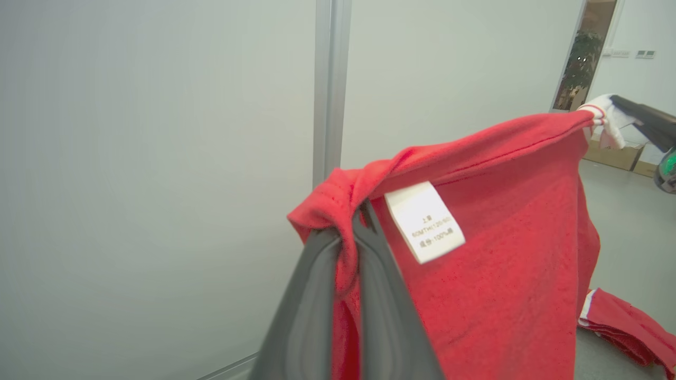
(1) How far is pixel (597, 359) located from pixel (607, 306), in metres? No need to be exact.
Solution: I'd say 0.10 m.
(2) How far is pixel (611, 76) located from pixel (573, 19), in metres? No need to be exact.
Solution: I'd say 3.31 m.
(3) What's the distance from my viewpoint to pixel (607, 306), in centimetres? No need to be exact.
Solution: Estimated at 43 cm.
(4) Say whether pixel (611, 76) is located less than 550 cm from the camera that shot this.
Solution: yes
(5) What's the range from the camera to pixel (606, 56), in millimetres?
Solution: Roughly 2776 mm from the viewpoint.
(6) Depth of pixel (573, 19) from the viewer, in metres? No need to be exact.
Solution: Somewhere near 0.66 m.
